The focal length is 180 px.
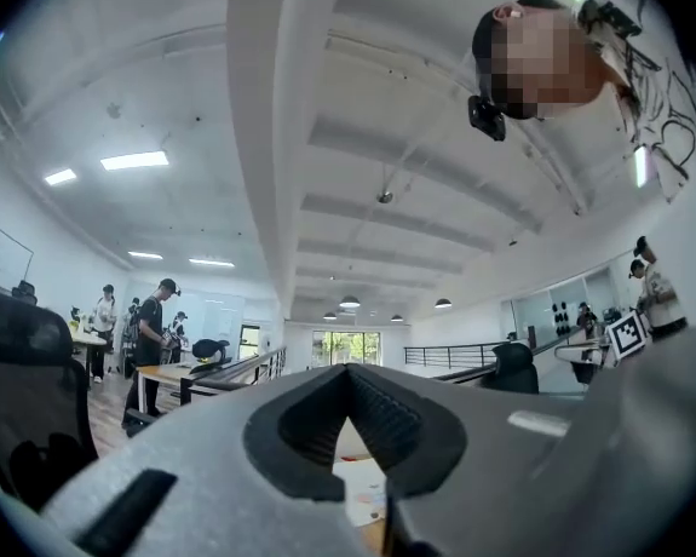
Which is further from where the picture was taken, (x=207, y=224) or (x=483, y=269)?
(x=483, y=269)

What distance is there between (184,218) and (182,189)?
3.576 feet

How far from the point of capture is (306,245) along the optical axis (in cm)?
462.9

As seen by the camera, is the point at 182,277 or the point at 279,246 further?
the point at 182,277

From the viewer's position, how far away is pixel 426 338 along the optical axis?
660.2cm

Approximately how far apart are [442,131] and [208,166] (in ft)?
11.68

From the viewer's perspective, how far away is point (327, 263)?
5284 millimetres

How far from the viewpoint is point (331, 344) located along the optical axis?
6.35 metres

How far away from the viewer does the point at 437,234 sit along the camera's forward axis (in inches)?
163.11

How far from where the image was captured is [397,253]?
5.28 metres

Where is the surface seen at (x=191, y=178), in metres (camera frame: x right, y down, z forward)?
(-2.785, -1.788, 2.410)

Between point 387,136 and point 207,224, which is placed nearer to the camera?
point 387,136

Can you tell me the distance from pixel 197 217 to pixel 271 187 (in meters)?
3.85

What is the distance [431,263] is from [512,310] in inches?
115.97

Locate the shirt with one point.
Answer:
[363, 493]

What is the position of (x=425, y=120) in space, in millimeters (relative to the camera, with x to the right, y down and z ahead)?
(983, -1975, 1766)

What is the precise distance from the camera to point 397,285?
6393 millimetres

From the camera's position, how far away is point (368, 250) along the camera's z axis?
5.09 m
